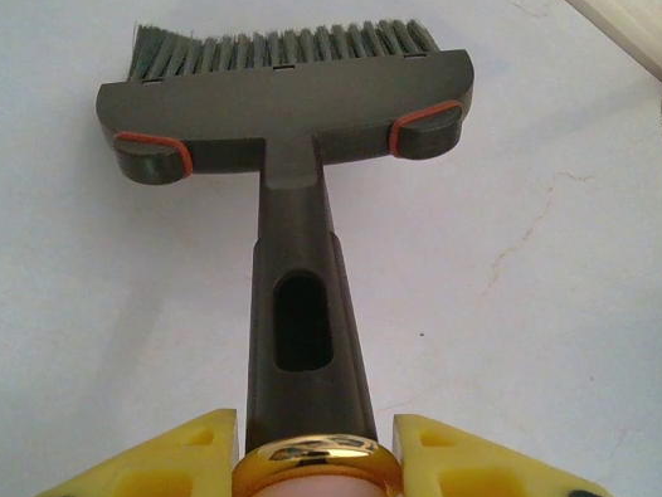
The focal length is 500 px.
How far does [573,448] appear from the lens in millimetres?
331

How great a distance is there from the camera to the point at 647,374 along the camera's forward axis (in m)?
0.41

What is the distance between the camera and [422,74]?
0.19 metres

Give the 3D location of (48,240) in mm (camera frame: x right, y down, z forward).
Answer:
(-109, -3, 187)

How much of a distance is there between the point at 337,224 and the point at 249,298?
0.228 feet

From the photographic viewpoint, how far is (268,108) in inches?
6.90

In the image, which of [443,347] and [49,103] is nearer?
[49,103]

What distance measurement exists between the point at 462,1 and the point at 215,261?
32.6 centimetres

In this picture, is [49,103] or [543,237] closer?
[49,103]

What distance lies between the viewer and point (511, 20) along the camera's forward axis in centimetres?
45.5

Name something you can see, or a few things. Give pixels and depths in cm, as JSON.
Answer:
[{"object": "dark brush", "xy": [288, 94], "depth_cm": 18.1}]

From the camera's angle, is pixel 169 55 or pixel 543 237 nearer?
pixel 169 55

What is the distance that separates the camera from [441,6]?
15.49 inches

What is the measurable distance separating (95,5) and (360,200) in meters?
0.16

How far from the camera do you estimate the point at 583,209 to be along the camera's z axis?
0.43m

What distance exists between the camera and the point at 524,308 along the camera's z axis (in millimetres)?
344

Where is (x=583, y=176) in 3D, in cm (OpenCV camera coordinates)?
(22.4, -6.4, 44.6)
